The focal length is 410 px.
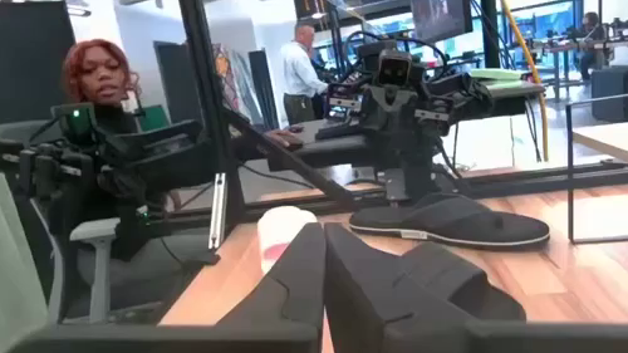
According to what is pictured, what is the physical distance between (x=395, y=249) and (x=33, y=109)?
6.595 ft

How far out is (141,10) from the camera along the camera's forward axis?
463.6 centimetres

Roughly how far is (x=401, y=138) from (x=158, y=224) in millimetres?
553

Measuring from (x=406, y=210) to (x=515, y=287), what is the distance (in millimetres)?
232

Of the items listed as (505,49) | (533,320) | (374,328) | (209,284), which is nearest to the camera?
(374,328)

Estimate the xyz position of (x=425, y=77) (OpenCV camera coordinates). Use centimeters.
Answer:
(17.5, -15.8, 65.4)

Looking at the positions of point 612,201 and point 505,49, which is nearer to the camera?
point 612,201

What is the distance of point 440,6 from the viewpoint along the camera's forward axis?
3.495 feet

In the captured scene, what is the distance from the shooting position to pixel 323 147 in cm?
107.5

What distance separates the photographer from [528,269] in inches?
19.64

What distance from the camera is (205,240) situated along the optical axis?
30.07 inches

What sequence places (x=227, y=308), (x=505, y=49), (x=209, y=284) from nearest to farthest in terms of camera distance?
1. (x=227, y=308)
2. (x=209, y=284)
3. (x=505, y=49)

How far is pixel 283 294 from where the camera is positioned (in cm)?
6.7

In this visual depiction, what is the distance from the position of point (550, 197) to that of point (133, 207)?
0.83 meters

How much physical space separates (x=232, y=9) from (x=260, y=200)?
4.17 metres

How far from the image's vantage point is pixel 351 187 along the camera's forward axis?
87.6cm

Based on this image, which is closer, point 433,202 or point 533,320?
point 533,320

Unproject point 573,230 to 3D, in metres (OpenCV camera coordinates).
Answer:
(0.340, 0.071, 0.556)

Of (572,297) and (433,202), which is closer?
(572,297)

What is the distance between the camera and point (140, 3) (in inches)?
181.90

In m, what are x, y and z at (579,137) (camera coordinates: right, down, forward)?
(0.306, -0.045, 0.486)

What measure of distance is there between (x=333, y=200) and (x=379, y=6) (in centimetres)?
425.8

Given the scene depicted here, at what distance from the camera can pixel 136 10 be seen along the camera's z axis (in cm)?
462.9
